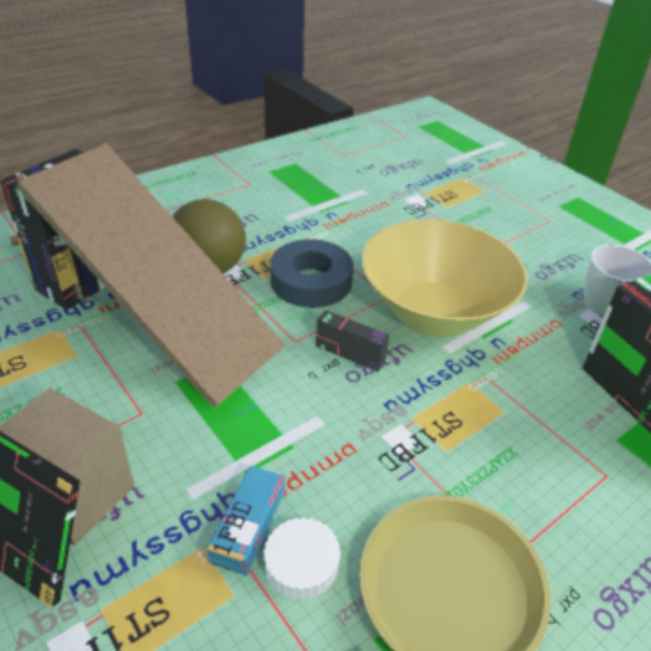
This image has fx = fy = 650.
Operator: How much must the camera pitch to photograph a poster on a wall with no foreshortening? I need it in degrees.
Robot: 42 deg
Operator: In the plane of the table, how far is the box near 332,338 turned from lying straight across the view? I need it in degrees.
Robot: 29 deg
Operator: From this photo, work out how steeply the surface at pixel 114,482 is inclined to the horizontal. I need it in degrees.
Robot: 90 deg
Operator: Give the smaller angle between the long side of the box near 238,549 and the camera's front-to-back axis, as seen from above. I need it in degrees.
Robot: 17 deg
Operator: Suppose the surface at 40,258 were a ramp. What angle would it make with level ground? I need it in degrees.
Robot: 90 deg
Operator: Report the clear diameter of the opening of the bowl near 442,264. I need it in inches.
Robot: 5 inches
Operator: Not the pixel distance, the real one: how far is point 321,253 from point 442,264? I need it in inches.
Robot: 4 inches
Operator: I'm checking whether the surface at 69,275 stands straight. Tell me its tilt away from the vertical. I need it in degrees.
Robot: 0 deg
